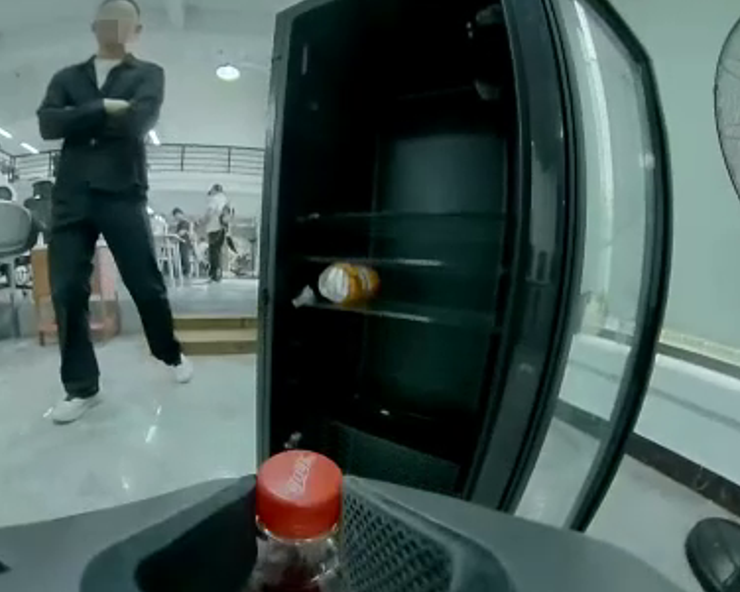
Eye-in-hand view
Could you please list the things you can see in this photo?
I can see an open black fridge, a red-capped bottle, an orange and white item on a shelf, a few people, some chairs, a railing and part of a fan.
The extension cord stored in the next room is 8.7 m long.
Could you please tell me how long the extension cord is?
It is 8.7 m long.
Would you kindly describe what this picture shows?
A gripper holds a bottle in front of an open, nearly empty fridge, while a person in dark clothes stands with folded arms in a bright indoor space.
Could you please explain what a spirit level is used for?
A spirit level is used to check whether a surface is perfectly horizontal or vertical.
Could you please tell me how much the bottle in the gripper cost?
Sorry, the photo can't tell me that.
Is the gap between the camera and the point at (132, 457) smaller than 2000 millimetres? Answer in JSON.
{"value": true}
